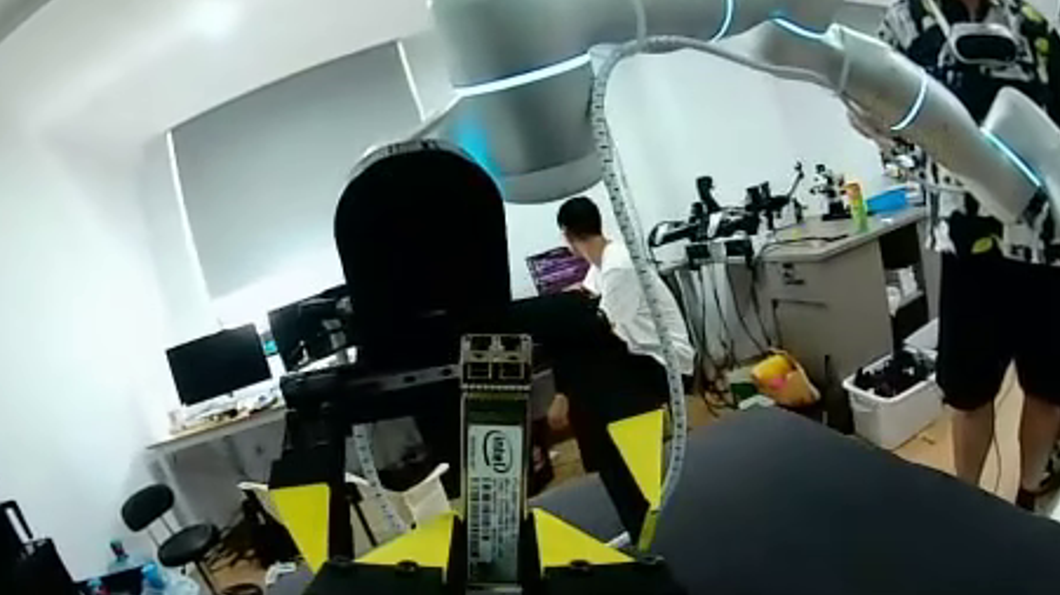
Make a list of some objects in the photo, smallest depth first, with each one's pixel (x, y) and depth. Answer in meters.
1. white plastic bin: [884, 422], 1.313 m
2. yellow bag: [779, 375], 1.475 m
3. grey desk: [819, 285], 1.545 m
4. grey desk: [226, 431], 2.111 m
5. black computer monitor: [226, 360], 2.528 m
6. black computer monitor: [560, 269], 2.658 m

